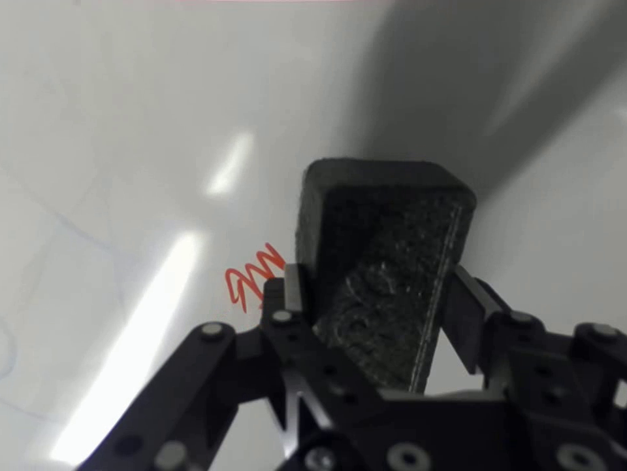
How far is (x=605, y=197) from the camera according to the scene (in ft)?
0.619

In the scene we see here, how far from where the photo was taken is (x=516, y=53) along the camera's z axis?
0.548 feet

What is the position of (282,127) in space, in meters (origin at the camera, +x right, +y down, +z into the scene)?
(-0.013, -0.044, 0.181)

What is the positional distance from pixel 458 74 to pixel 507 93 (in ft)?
0.066

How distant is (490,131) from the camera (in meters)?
0.180

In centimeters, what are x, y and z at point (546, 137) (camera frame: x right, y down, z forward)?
(9.0, -3.8, 18.1)

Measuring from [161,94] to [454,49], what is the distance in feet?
0.369

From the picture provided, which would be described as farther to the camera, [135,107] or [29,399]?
[29,399]

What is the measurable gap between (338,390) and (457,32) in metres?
0.136

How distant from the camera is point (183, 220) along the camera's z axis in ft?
0.662

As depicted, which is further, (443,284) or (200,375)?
(443,284)

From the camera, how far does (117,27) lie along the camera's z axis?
16.3 cm

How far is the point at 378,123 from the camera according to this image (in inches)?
7.06

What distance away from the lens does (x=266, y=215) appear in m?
0.199

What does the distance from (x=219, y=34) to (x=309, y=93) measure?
0.131 ft

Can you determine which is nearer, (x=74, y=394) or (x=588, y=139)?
(x=588, y=139)

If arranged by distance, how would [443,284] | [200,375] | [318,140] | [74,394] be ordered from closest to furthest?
[200,375] → [443,284] → [318,140] → [74,394]

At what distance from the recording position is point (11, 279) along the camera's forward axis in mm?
210

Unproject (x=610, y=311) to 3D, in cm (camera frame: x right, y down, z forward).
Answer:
(13.3, 3.4, 21.0)

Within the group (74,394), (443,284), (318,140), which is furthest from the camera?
(74,394)

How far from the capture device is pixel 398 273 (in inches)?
5.74

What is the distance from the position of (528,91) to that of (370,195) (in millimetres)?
85

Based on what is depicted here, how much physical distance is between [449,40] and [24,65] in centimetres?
16.3
